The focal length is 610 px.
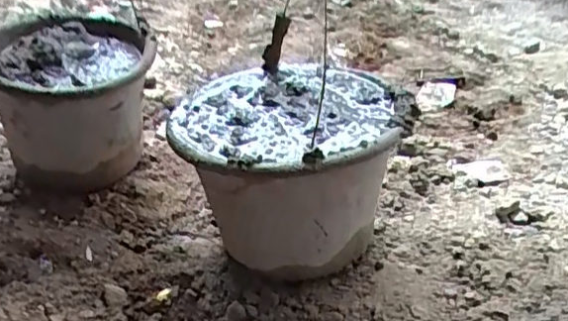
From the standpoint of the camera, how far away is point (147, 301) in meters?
0.74

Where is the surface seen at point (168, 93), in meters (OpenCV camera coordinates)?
(-0.220, -0.128, 1.158)

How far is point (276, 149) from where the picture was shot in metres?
0.67

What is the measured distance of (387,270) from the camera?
784 millimetres

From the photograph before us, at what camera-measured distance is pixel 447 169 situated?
99.6 centimetres

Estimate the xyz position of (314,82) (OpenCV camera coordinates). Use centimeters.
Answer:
(4.2, -10.8, 83.9)

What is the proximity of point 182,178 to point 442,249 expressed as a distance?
41.8 cm

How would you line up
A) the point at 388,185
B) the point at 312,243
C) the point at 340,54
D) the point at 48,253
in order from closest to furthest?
the point at 312,243 → the point at 48,253 → the point at 388,185 → the point at 340,54

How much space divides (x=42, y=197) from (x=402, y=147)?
1.901 feet

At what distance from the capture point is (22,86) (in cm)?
78.6

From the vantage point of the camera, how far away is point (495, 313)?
721mm

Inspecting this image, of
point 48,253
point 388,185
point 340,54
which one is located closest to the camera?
point 48,253

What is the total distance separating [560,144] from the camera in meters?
1.10

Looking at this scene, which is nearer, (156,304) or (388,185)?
(156,304)

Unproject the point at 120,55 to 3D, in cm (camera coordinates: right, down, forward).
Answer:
(-25.0, -15.9, 92.7)

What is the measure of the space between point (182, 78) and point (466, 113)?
584mm

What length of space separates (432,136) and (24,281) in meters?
0.73

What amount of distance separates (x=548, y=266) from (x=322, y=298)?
31.0 centimetres

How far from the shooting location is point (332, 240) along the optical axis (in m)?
0.73

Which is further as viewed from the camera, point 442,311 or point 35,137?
point 35,137

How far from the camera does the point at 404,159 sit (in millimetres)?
1027

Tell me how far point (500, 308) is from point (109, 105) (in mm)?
580

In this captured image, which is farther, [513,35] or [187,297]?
[513,35]
